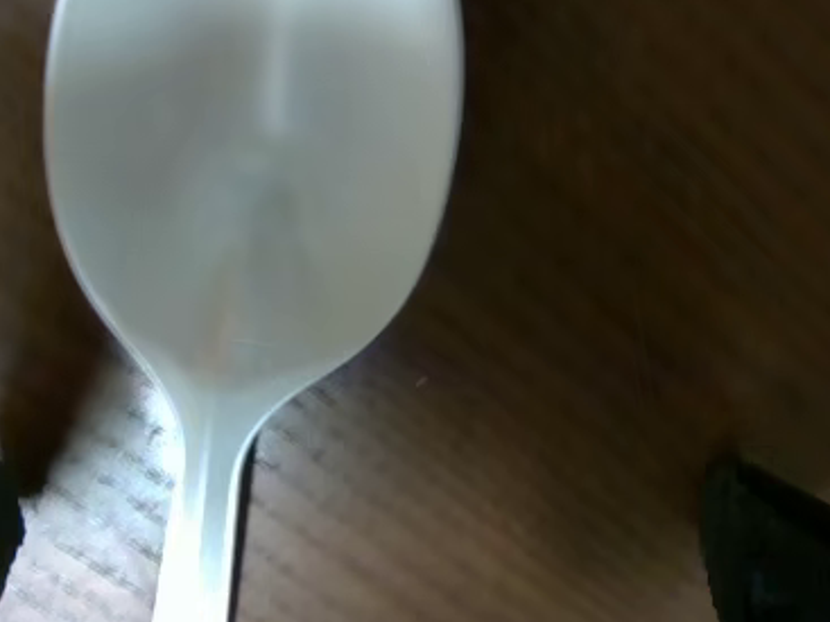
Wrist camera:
* **the white spoon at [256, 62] fingertip range (m):** 0.057
